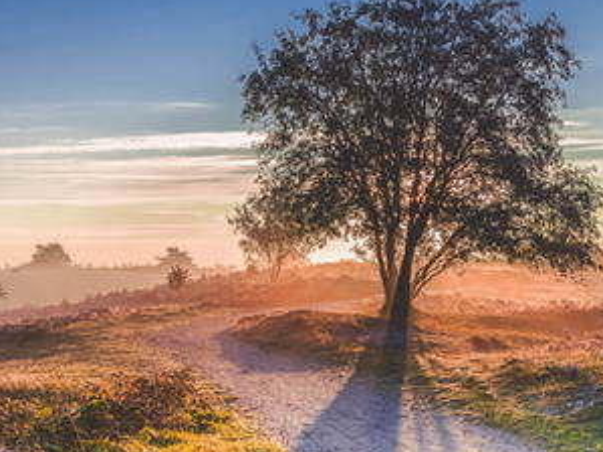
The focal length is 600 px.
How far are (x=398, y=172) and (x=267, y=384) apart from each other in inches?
495

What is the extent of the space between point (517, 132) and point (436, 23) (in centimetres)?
537

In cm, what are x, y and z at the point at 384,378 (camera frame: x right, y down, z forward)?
(204, 410, 1692)

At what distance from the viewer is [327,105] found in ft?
83.7

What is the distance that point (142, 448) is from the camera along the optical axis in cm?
740

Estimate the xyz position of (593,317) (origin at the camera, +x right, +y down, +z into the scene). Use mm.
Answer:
(15799, 5116, 37367)

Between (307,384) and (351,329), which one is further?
(351,329)

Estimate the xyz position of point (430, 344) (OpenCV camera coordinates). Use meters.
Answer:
(4.34, 4.21, 22.76)

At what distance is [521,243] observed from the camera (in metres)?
26.2

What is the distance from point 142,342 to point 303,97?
12.1 m

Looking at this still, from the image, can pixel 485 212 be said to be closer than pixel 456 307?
Yes

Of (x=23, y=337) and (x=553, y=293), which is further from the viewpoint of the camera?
(x=553, y=293)

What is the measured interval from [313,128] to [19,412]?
776 inches

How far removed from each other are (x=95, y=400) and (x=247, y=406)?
218 inches

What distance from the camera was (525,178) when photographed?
83.0 ft

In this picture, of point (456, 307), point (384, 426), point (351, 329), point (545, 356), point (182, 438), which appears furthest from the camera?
point (456, 307)

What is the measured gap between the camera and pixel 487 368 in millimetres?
17233

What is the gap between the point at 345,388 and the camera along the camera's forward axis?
15.6 metres

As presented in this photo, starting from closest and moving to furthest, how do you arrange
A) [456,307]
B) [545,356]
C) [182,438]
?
[182,438] → [545,356] → [456,307]

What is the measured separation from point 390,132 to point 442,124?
2.00 m

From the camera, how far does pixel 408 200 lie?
26.7 m

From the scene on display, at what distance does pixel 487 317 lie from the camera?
118 ft

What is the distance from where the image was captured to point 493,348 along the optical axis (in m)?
23.7
